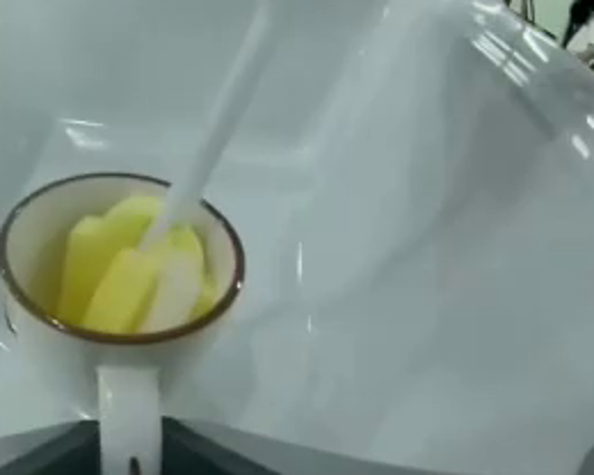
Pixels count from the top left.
farther from viewpoint the spot at pixel [279, 158] vs the spot at pixel [39, 471] ... the spot at pixel [279, 158]
depth separation the spot at pixel [181, 430] to the spot at pixel [343, 60] ... 16.5 cm
farther item, the spot at pixel [170, 444] vs the spot at pixel [193, 17] ... the spot at pixel [193, 17]
measured depth of the spot at pixel [389, 46] ... 23.1 cm
direct distance the spot at pixel [181, 430]–the spot at pixel [389, 46] ... 24.8 cm
